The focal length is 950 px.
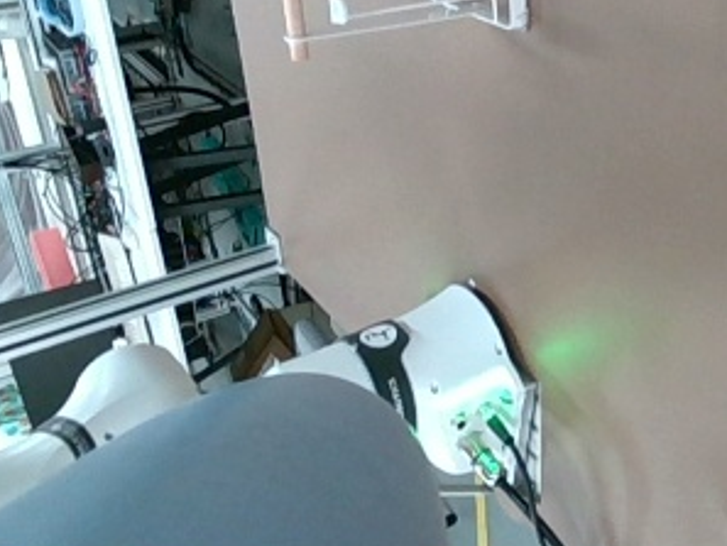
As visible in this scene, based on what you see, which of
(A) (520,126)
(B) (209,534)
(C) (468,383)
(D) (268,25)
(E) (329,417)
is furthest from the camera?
(D) (268,25)

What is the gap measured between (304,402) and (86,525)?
5.3cm

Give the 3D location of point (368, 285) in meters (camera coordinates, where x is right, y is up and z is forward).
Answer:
(0.010, -0.017, 1.316)

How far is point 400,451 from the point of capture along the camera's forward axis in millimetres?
165

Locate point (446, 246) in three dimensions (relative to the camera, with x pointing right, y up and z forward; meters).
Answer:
(0.094, 0.030, 1.049)

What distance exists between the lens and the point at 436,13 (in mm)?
882

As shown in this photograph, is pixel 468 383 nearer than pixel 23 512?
No

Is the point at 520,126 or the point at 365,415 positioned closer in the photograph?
the point at 365,415

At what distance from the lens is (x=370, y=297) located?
1323 mm

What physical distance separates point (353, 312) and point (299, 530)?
128.5cm

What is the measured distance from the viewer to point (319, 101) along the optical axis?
4.178 ft

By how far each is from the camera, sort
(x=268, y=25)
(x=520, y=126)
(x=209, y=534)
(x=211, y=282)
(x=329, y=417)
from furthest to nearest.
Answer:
(x=211, y=282)
(x=268, y=25)
(x=520, y=126)
(x=329, y=417)
(x=209, y=534)

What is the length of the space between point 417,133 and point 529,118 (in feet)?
0.766

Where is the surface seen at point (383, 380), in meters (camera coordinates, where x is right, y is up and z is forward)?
(0.022, -0.106, 0.945)

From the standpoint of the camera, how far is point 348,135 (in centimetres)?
121.8

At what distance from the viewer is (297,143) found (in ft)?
4.630

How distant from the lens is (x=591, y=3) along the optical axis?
694 mm

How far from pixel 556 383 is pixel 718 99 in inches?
15.32

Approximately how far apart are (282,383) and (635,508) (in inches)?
29.67

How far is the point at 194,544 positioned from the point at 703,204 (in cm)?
59.6

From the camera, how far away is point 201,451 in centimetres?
13.7

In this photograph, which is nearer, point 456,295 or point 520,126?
point 520,126

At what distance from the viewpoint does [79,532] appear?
0.369 feet
